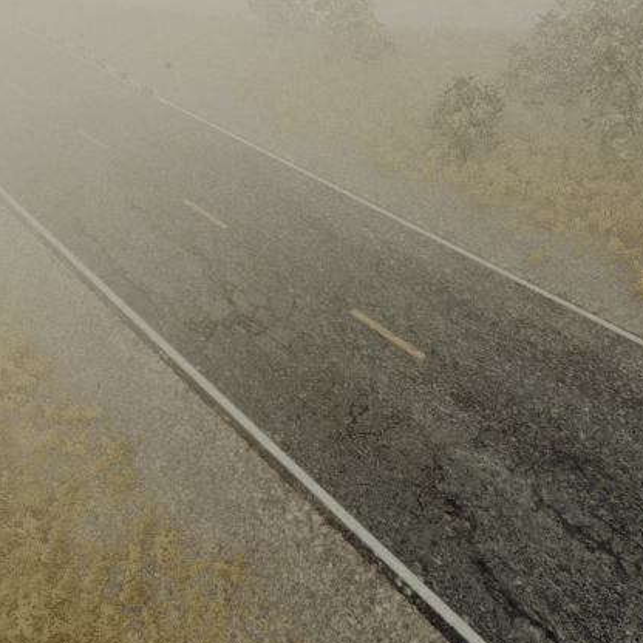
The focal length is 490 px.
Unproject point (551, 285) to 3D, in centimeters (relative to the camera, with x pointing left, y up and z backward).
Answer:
(-605, 98, -1241)

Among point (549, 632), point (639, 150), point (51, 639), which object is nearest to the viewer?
point (549, 632)

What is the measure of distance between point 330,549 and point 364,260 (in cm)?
720

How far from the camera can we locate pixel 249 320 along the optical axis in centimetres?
1258

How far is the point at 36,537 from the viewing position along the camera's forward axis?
10003mm

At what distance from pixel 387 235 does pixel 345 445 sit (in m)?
6.47

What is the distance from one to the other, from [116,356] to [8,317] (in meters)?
3.42

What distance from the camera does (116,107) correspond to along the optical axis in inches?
829

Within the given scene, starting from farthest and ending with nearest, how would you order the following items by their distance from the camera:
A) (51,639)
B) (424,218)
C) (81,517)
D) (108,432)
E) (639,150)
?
1. (639,150)
2. (424,218)
3. (108,432)
4. (81,517)
5. (51,639)

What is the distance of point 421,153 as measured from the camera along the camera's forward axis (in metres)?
17.1

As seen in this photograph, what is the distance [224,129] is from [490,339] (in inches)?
538

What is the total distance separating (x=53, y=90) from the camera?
2272 centimetres

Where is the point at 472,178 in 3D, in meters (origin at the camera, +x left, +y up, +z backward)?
(-5.07, 4.81, -15.76)

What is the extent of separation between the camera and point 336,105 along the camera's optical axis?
19.7 m

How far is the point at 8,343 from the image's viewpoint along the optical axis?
1281cm

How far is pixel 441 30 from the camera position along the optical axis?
23453 millimetres

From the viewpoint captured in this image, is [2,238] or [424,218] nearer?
[424,218]

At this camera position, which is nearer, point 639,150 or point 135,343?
point 135,343

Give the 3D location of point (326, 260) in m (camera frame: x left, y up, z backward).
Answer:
(-0.21, 1.74, -13.60)

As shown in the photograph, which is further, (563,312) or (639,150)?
(639,150)

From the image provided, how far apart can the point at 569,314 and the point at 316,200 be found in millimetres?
8235

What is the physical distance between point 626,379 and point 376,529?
6.18 metres

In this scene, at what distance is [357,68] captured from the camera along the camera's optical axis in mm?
21910
